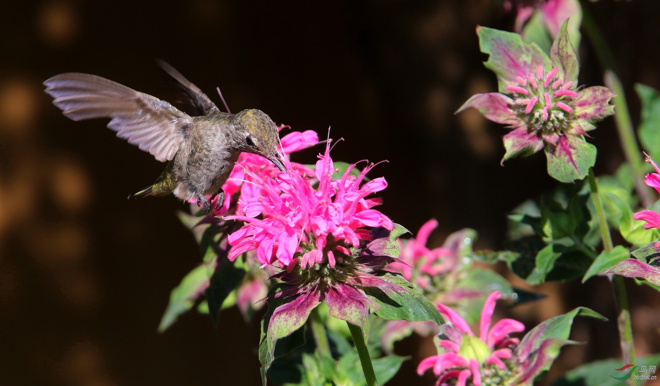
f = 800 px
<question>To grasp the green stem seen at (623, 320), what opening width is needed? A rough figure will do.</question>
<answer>6 millimetres</answer>
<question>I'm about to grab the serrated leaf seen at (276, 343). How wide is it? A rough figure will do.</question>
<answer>17 millimetres</answer>
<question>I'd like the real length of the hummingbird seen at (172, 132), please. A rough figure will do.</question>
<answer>126 millimetres</answer>
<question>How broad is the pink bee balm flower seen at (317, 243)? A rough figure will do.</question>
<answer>65 millimetres</answer>
